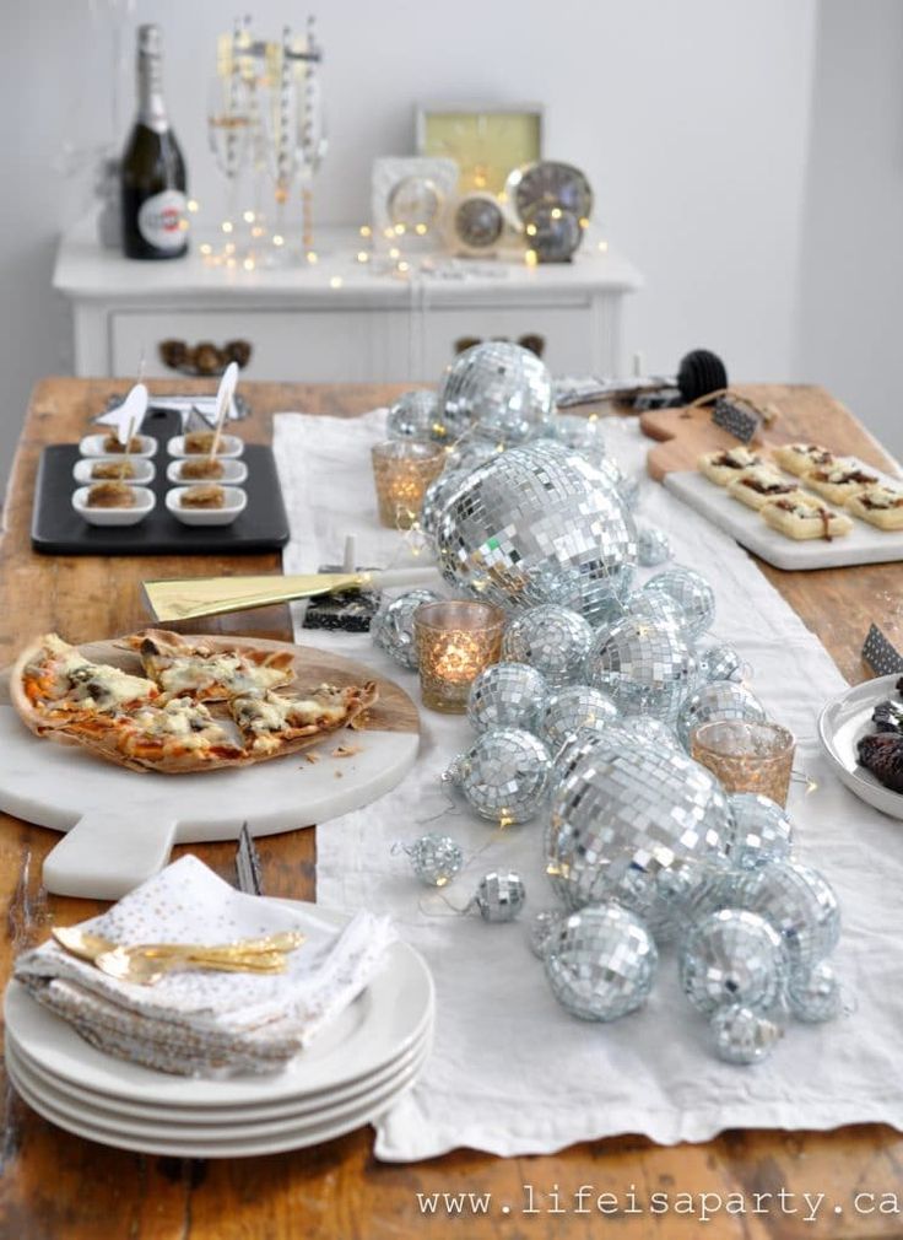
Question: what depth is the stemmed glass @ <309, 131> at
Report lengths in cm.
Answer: Roughly 311.6 cm.

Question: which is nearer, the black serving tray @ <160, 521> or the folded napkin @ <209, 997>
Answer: The closer one is the folded napkin.

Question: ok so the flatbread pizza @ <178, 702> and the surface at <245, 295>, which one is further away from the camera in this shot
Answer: It's the surface at <245, 295>.

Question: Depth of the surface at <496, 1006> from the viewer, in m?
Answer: 1.472 m, roughly.

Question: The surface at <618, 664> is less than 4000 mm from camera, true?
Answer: Yes

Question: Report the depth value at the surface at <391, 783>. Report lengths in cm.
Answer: 168.3 cm.

